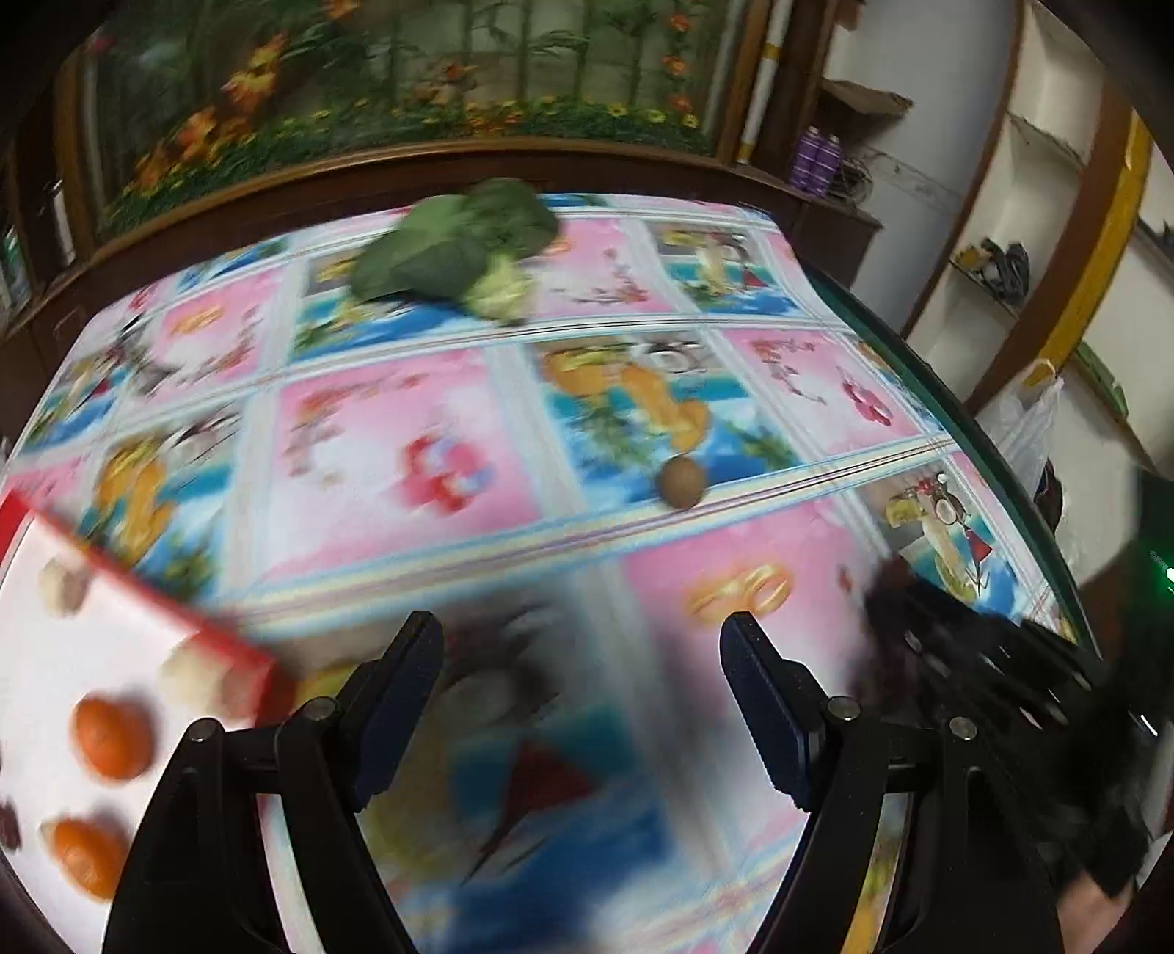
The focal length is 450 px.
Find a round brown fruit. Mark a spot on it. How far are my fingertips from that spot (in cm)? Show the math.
Where the fingertips would meet: at (581, 615), depth ≈ 13.1 cm
Round brown fruit: at (682, 481), depth ≈ 17.7 cm
Ahead = object depth − fingertip depth = 17.7 − 13.1 = 4.6 cm
Right of the fingertips ≈ 4.0 cm
Down from the fingertips ≈ -4.1 cm
Total distance = √(ahead² + right² + down²) = √(4.6² + 4.0² + (-4.1)²) = 7.3 cm
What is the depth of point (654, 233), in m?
0.33
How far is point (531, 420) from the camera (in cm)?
20.5
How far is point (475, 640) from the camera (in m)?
0.14
